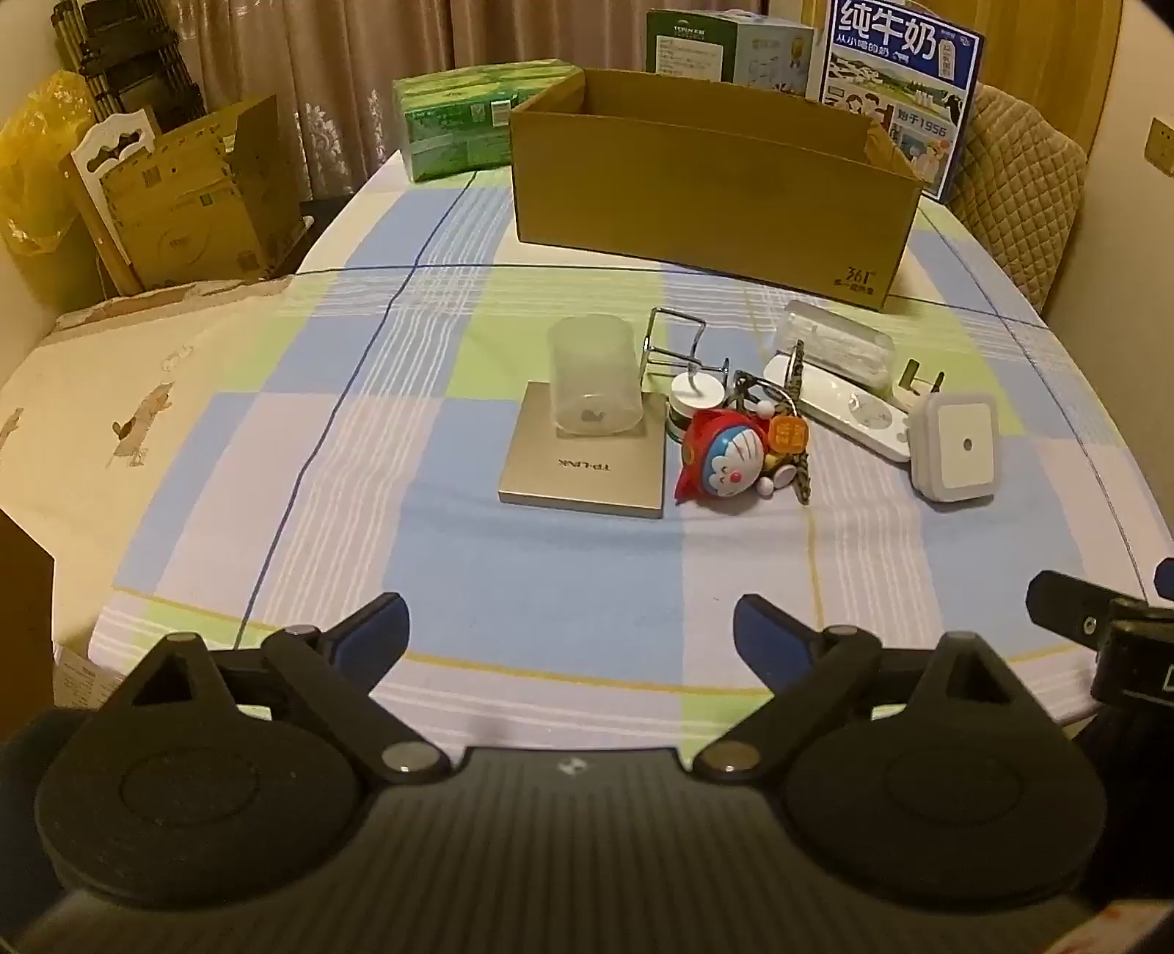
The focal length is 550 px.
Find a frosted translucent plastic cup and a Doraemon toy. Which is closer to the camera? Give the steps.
Frosted translucent plastic cup: at (577, 379), depth: about 30.9 cm
Doraemon toy: at (723, 445), depth: about 26.1 cm
Compare the depths: 26.1 < 30.9
Answer: Doraemon toy
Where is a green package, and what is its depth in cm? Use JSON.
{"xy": [454, 117], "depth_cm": 52.5}
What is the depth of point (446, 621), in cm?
24.8
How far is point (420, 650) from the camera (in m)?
0.238
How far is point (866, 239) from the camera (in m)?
0.366
